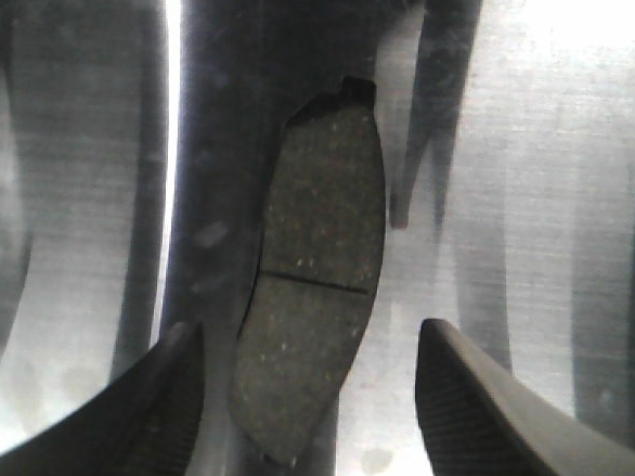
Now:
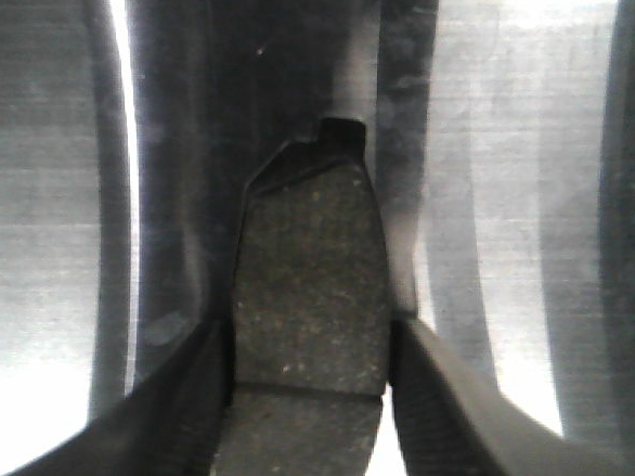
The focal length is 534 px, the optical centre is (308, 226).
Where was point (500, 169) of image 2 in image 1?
[477, 134]
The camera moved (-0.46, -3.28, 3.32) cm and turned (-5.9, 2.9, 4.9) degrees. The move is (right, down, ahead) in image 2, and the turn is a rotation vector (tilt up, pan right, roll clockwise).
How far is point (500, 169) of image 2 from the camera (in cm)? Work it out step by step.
Match in image 1: (477, 134)
Lens distortion: small
With the camera's turn undone = (477, 134) rotated by (5.9, -2.9, -4.9) degrees = (441, 65)
Parallax in y = 65 - 169 = -104 px
Pixels from centre = 65 - 226 = -161 px
Depth = (focal length * move down - pixels from centre * move ahead) / parallax = (534 * (-3.28) - (-161) * 3.32) / (-104) = (-1751.52 - (-534.52)) / (-104) = -1217 / (-104) = 11.7 cm
